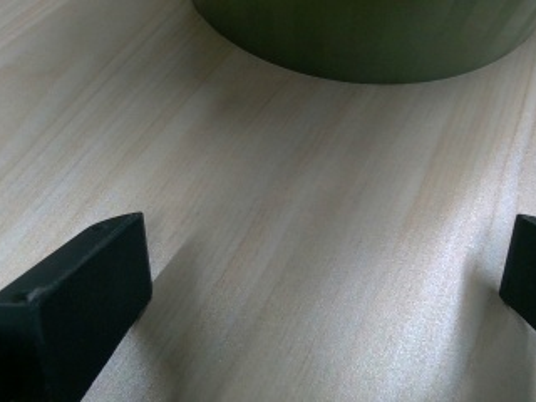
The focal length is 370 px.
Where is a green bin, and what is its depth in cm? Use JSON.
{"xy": [372, 39], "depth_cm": 11.3}
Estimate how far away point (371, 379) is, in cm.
9.0
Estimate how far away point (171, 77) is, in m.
0.134
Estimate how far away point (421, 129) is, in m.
0.124
